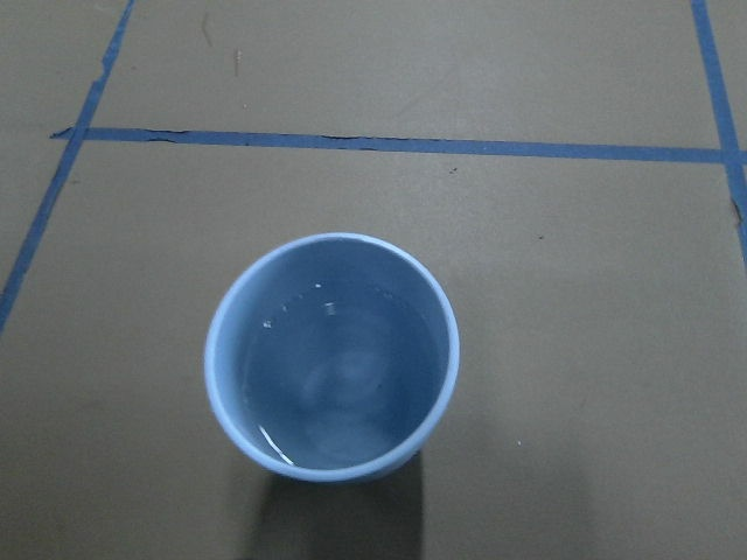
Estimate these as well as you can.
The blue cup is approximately 8cm in width.
